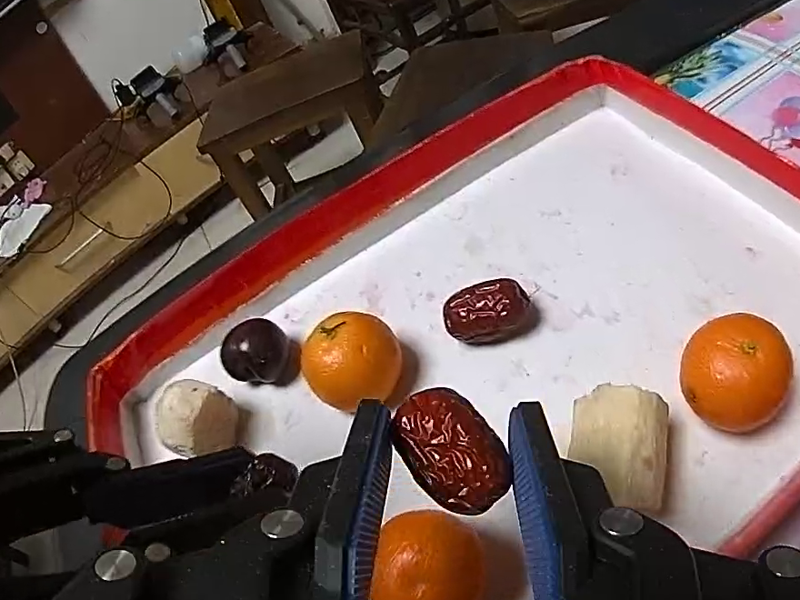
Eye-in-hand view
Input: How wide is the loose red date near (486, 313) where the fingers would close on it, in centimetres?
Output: 2.3 centimetres.
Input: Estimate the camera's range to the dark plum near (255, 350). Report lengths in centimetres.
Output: 21.3 centimetres.
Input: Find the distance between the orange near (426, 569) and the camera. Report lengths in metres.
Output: 0.133 metres.
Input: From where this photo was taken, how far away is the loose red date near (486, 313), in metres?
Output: 0.199 metres.
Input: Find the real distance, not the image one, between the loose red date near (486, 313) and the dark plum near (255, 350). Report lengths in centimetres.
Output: 9.4 centimetres.
